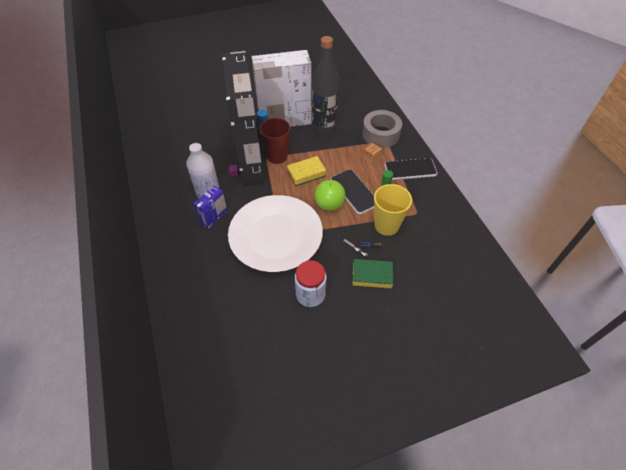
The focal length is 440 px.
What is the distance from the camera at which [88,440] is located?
170.1cm

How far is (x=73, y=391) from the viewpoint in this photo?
71.20 inches

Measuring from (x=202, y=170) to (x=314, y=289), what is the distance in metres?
0.435

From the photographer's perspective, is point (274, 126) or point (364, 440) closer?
point (364, 440)

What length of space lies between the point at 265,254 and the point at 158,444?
480 millimetres

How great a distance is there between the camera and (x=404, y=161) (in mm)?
1300

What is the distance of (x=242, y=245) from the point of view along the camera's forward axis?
112.3 centimetres

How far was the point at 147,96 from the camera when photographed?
1.490 metres

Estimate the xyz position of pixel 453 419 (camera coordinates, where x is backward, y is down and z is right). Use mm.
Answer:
(-895, 371, 283)

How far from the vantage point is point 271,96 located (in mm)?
1298

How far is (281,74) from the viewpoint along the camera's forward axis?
4.087ft

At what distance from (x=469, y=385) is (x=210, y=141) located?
0.982 metres

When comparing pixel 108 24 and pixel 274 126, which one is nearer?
pixel 274 126

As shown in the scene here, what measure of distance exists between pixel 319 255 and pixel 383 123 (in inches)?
20.58

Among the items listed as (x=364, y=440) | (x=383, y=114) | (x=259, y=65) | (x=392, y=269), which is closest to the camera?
(x=364, y=440)

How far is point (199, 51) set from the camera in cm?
164.4

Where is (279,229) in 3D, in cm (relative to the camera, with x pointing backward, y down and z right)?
(-116.1, -1.3, -8.7)
